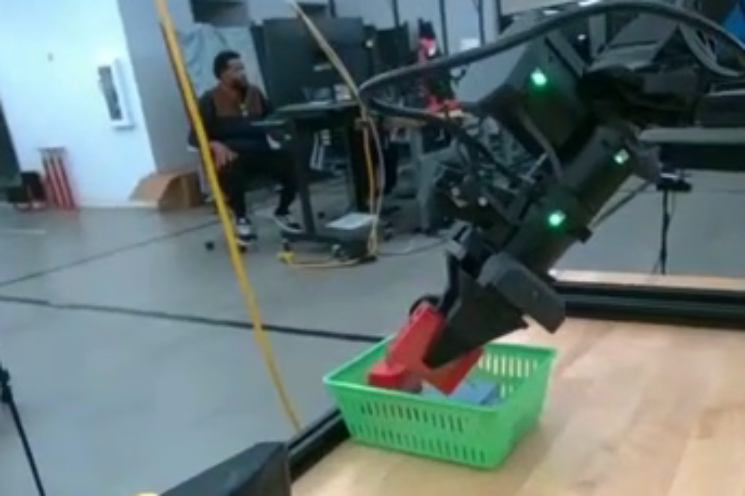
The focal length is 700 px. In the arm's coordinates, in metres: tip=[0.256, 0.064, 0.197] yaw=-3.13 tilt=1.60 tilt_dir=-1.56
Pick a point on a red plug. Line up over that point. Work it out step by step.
Red plug: at (401, 373)
Where the gripper would land: below the picture
Offset right in the picture ≈ -0.072 m
Offset up in the picture ≈ 0.406 m
Picture right, in the arm's axes = (cos(yaw), sin(yaw)) = (cos(-3.13), sin(-3.13)) = (-1.000, -0.012)
Picture up, in the arm's axes = (-sin(yaw), cos(yaw)) = (0.012, -1.000)
Move = offset right * picture right + offset up * picture up = -0.072 * (-1.000, -0.012) + 0.406 * (0.012, -1.000) = (0.077, -0.405) m
Goal = tip + move = (0.256, 0.064) + (0.077, -0.405) = (0.333, -0.341) m
Length of the move = sqrt(0.077^2 + (-0.405)^2) = 0.412 m
Already lined up (within 0.02 m)? 0.412 >= 0.02, so no
